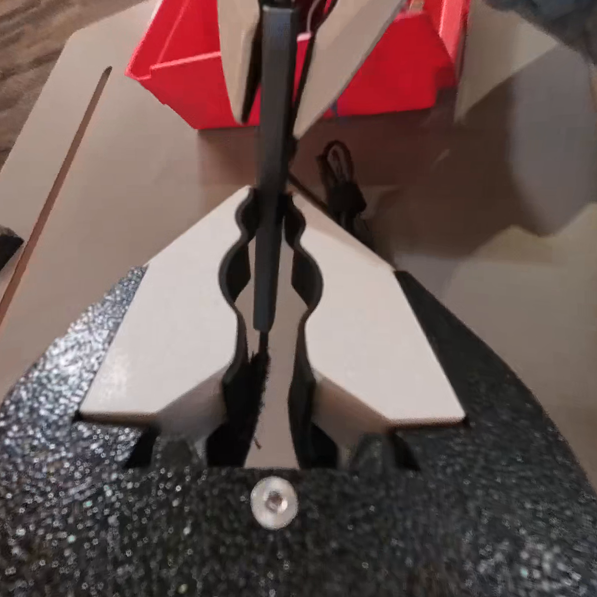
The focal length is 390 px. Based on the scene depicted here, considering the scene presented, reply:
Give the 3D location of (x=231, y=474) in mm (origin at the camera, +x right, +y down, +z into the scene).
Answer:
(-9, 23, 57)

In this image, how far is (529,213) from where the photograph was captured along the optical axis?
27.2cm

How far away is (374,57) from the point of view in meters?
0.268

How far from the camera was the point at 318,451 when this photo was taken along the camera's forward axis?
27.8cm

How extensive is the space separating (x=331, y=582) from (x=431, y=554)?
0.041 ft

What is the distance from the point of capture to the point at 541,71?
0.970ft

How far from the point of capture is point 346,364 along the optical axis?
3.00 inches

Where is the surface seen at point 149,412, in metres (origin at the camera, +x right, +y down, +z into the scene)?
(-0.025, 0.018, 0.066)

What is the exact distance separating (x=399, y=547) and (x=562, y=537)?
23 mm

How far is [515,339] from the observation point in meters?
0.256

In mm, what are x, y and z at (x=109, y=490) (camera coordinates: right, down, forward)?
(-25, 24, 54)

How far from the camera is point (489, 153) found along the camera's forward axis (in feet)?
0.961

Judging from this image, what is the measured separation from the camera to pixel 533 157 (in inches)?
11.04

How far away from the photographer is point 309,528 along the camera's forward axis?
5.3 centimetres
